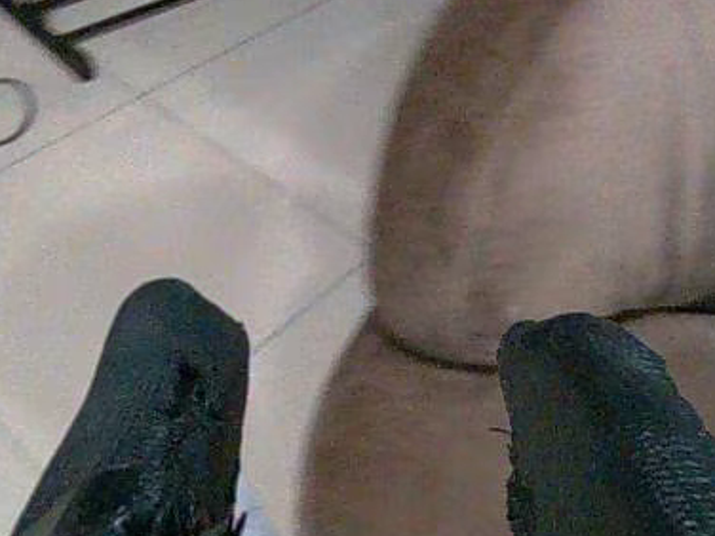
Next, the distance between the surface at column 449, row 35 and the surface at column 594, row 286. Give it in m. About 0.210 m.
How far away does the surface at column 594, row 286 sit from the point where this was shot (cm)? About 56.0 cm.
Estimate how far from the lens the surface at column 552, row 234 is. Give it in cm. About 50.3 cm.
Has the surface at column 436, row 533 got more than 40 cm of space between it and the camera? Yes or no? Yes.
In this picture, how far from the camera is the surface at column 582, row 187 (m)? About 0.496 m.
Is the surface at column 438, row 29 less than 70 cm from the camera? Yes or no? Yes.
